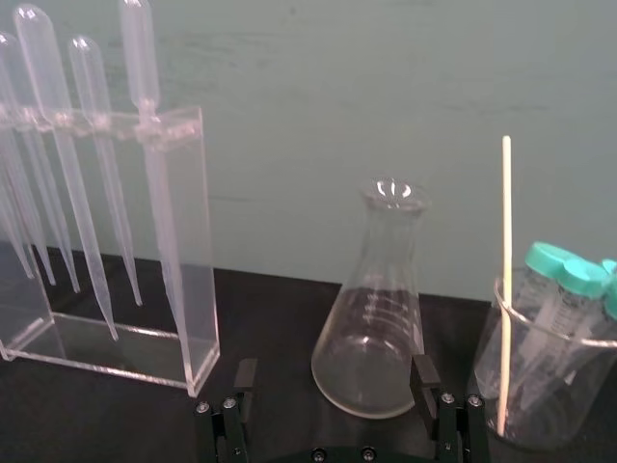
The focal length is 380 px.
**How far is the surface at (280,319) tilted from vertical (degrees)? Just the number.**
90

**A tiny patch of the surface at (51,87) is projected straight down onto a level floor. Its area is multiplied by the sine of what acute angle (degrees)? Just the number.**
6

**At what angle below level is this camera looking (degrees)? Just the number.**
27

